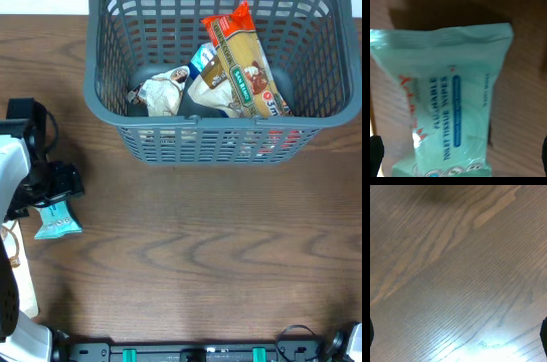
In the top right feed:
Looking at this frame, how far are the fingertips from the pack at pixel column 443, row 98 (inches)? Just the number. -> 1.1
